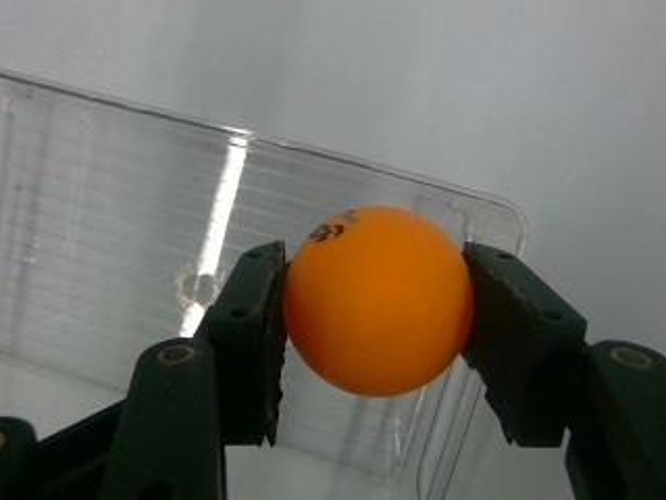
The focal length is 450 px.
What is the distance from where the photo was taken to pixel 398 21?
21.0cm

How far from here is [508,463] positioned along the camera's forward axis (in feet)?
0.763

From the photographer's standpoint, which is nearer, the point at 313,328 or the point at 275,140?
the point at 313,328

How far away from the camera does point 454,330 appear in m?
0.078

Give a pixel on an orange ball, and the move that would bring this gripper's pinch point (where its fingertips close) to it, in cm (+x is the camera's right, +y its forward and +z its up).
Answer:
(377,301), offset (-0.3, -4.0, -0.1)

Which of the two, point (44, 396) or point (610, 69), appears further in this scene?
point (44, 396)

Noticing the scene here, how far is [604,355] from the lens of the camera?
0.061 metres

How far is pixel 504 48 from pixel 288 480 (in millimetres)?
246

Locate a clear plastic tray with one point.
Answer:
(103, 240)

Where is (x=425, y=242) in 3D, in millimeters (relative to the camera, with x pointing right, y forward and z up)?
(16, 80, 1)

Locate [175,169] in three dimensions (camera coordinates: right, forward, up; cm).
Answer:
(-8.1, 23.4, 4.1)

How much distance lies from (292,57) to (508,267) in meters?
0.177

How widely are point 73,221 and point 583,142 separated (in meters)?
0.263

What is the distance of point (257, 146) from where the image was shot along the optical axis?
0.744ft

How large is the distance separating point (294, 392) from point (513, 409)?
18.8 cm

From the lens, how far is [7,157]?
0.817ft

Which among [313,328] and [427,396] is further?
[427,396]

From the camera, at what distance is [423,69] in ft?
0.693

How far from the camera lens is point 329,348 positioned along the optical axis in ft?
0.248
